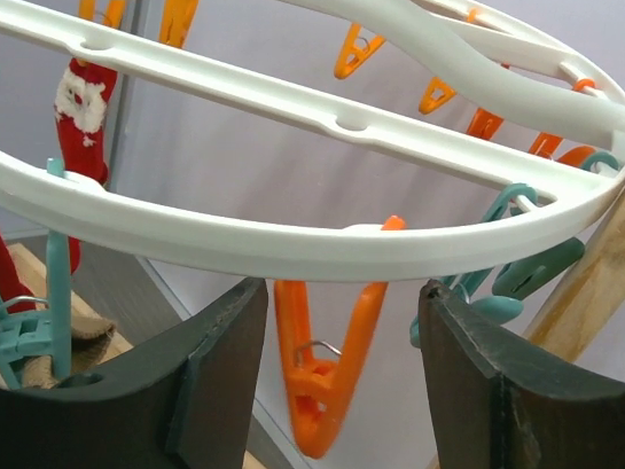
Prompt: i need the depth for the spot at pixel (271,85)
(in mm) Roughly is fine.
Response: 187mm

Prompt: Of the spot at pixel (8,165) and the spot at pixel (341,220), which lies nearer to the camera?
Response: the spot at pixel (8,165)

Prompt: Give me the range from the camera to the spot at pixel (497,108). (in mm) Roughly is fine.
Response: 211mm

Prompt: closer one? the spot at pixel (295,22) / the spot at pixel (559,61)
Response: the spot at pixel (559,61)

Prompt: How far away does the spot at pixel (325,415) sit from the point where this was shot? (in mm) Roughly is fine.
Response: 152mm

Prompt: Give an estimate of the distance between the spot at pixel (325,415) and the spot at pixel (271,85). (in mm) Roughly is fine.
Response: 118mm

